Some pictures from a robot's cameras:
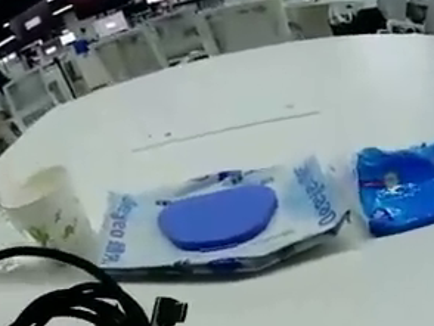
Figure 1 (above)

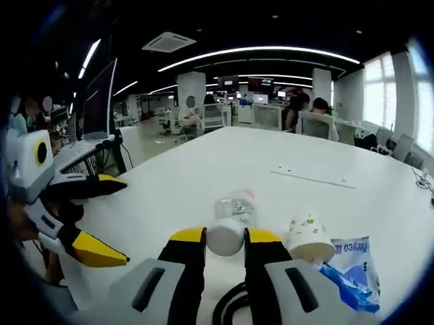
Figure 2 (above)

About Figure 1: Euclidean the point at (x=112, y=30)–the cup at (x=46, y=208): 338 cm
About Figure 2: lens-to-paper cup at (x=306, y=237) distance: 14 cm
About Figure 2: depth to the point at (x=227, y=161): 49 cm
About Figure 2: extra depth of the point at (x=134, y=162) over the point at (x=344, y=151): 115 cm
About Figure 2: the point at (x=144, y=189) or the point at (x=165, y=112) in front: the point at (x=144, y=189)
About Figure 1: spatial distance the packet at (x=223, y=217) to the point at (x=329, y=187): 10 cm
